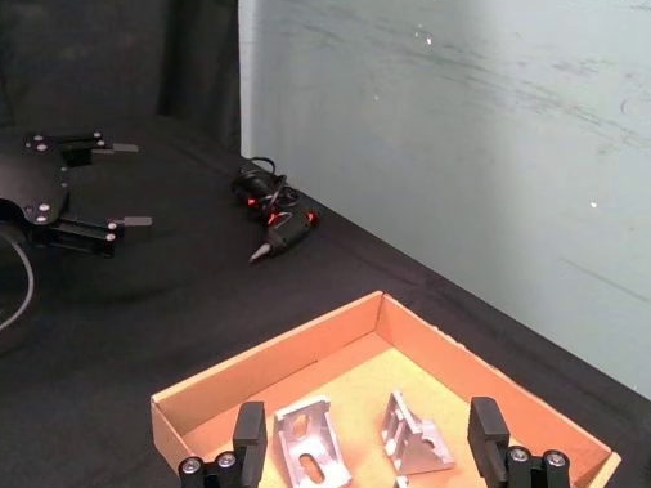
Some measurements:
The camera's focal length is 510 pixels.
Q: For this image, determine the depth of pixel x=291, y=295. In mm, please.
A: About 458 mm.
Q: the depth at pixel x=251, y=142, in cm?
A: Maybe 116.8 cm.
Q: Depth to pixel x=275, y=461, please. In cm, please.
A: Depth: 31.0 cm.
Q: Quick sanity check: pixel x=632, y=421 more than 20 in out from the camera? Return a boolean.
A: false
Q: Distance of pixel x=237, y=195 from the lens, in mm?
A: Approximately 573 mm.
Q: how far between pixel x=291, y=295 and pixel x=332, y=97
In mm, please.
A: Roughly 583 mm in a straight line.
